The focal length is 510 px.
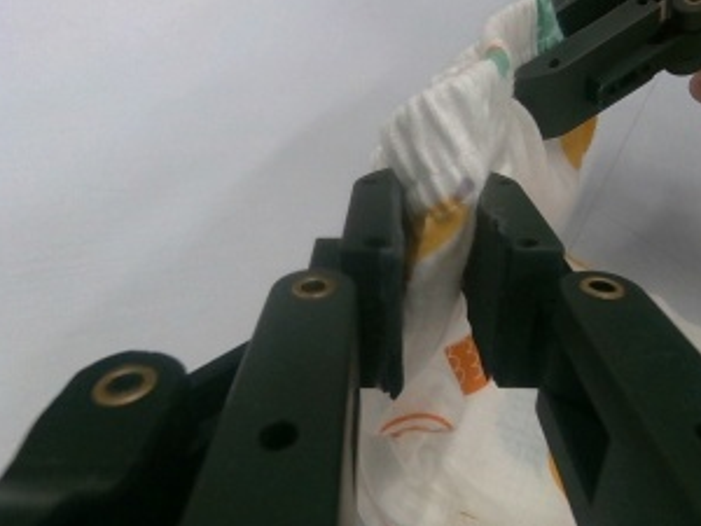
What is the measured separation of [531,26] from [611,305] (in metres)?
0.09

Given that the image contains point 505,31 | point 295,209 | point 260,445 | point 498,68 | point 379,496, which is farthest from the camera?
point 295,209

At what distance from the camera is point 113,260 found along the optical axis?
0.19m

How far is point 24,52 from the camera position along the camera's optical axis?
0.779 feet

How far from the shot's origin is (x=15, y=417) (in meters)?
0.15

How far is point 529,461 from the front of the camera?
6.67 inches

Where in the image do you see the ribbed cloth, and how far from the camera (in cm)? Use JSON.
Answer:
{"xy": [438, 157], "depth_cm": 9.5}

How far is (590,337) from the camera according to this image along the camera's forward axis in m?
0.06

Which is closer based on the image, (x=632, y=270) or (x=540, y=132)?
(x=540, y=132)

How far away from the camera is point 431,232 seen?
9.6cm

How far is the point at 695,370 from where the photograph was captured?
54 mm

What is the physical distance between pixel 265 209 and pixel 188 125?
2.23 inches

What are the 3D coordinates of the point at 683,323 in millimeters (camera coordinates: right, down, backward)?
(146, 27, -210)

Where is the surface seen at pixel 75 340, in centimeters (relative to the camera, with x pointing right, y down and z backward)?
(-8.8, 2.5, -17.0)

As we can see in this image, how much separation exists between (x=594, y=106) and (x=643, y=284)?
0.412ft

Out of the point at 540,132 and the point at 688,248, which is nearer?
the point at 540,132

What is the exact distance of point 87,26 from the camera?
25.4 centimetres

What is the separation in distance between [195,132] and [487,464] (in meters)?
0.18
